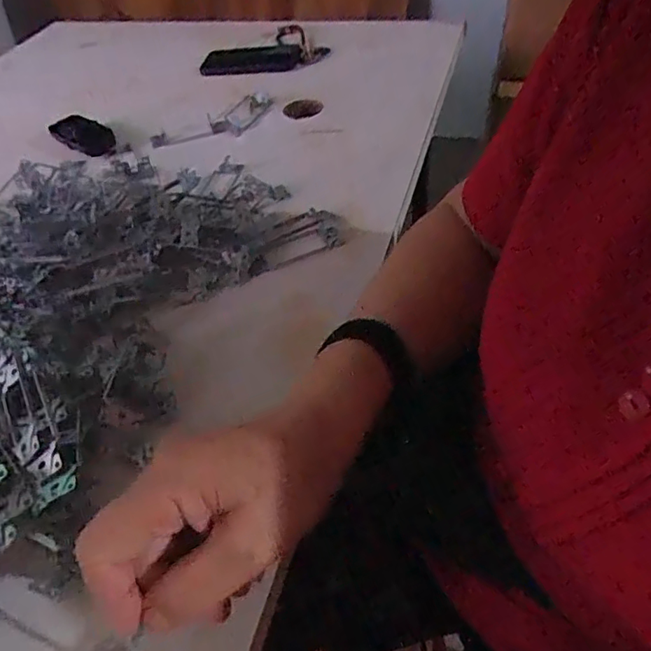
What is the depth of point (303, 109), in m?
0.761
